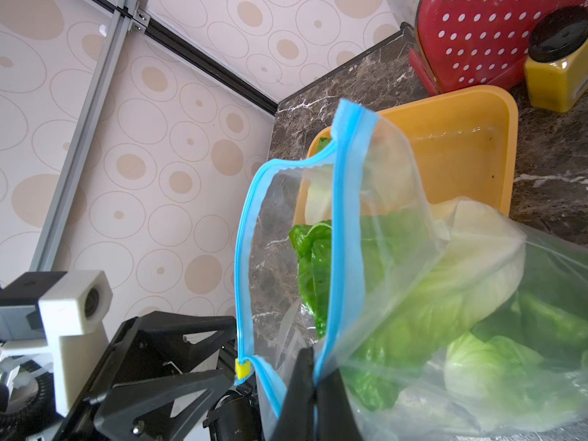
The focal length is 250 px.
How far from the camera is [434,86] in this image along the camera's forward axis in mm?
359

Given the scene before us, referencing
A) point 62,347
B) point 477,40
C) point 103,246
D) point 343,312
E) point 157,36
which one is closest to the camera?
point 343,312

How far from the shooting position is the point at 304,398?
67mm

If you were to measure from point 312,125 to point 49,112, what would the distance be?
1.834ft

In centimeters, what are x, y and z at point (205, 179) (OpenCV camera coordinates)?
(-25.5, -11.2, 74.8)

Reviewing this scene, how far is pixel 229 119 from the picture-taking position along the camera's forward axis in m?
0.795

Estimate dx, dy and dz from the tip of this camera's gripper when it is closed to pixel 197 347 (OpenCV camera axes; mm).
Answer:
(-100, 64, 153)

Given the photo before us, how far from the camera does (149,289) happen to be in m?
0.656

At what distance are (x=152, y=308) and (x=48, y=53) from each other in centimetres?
55.8

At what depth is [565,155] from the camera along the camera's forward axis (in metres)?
0.260

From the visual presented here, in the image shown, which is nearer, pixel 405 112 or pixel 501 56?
pixel 501 56

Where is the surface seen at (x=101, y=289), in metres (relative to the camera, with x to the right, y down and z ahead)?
(-0.137, 0.046, 0.191)

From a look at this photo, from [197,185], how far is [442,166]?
2.050ft

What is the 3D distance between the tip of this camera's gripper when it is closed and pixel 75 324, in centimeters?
16.0

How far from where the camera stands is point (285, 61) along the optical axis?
683 millimetres

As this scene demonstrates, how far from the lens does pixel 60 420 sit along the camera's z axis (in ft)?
0.627

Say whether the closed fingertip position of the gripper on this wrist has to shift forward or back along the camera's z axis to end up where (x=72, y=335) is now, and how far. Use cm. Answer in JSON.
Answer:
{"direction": "forward", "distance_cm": 7.3}

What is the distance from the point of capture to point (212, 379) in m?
0.187

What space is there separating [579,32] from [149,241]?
0.797m

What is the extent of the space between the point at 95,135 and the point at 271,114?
0.498 meters

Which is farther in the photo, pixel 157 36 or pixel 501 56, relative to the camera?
pixel 157 36

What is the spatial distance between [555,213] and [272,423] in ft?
1.194

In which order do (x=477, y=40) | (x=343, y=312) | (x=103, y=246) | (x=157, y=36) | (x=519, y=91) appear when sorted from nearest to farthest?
1. (x=343, y=312)
2. (x=477, y=40)
3. (x=519, y=91)
4. (x=103, y=246)
5. (x=157, y=36)

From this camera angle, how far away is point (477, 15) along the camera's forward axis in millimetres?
240

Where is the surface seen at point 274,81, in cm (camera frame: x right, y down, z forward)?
(-5.5, -40.1, 76.7)

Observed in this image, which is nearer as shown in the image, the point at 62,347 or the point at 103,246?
the point at 62,347

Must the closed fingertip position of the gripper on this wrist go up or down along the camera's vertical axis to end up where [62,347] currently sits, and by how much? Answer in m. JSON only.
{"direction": "down", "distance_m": 0.024}
